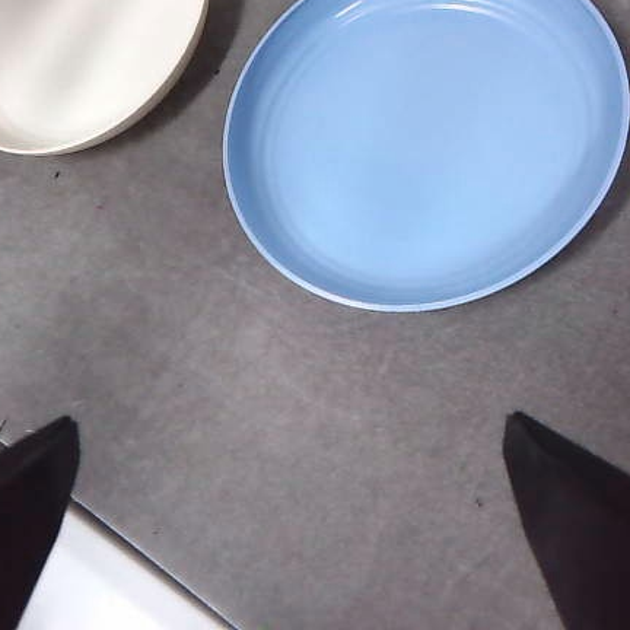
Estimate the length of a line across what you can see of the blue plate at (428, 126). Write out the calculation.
Real size ≈ 19.7 cm
Opposite edges: (226, 128), (627, 128)
Apparent size = 627 - 226 = 401 px
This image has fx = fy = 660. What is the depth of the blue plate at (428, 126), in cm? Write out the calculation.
Distance = focal length · real size / apparent size = 660 · 19.7 / 401 = 32.4 cm
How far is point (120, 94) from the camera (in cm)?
41.1
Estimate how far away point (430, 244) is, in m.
0.33
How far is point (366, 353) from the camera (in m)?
0.33
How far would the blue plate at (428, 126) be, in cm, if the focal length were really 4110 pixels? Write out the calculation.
Distance = focal length · real size / apparent size = 4110 · 19.7 / 401 = 201.9 cm
